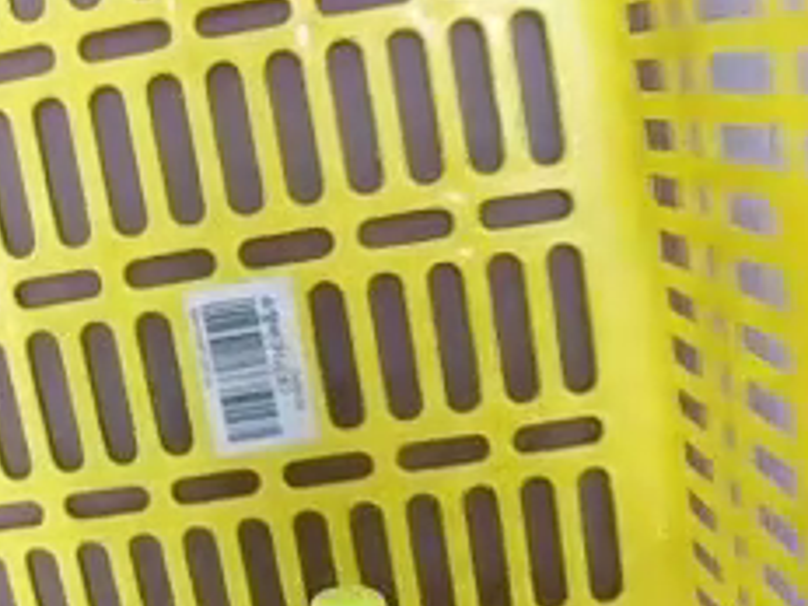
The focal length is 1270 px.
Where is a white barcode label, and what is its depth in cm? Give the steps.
Position in the image: (246, 324)
Opposite edges: (238, 286), (270, 447)
Apparent span = √((270 − 238)² + (447 − 286)²) = 164 px
Physical span ≈ 3.9 cm
Distance = focal length × physical span / apparent span = 1270 × 3.9 / 164 = 30.2 cm
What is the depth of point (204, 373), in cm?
29.5
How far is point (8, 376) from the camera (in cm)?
30.2
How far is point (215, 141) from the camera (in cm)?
28.0
